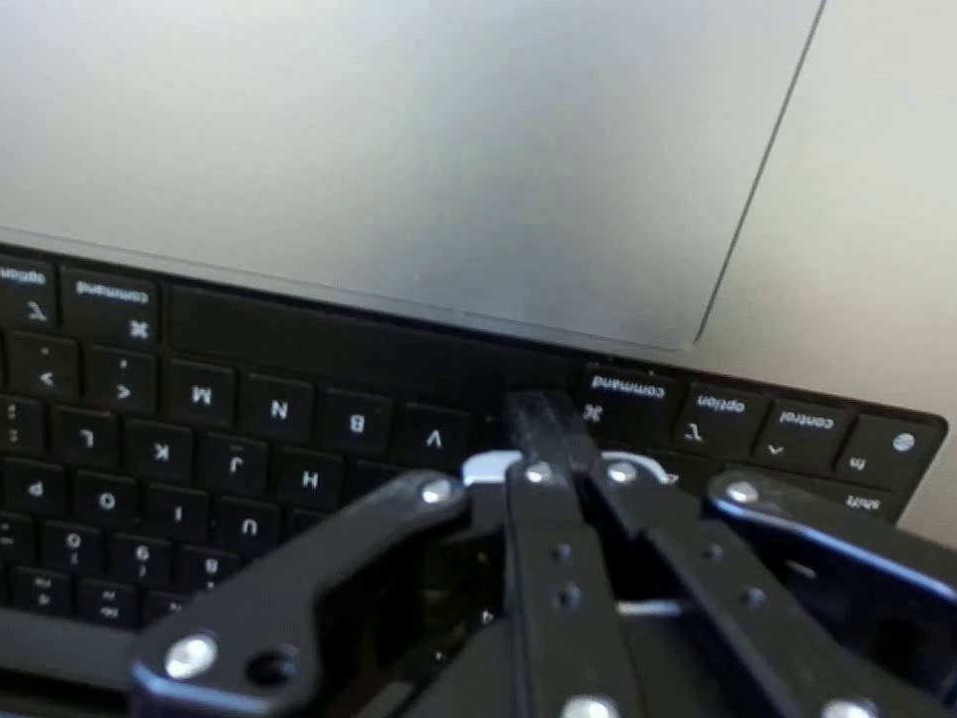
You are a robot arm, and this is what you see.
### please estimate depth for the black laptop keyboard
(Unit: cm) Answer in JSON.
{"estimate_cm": 18.4}

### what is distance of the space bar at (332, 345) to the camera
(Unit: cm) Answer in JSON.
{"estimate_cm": 16.9}

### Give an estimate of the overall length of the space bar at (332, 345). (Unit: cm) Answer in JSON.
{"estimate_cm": 9.2}

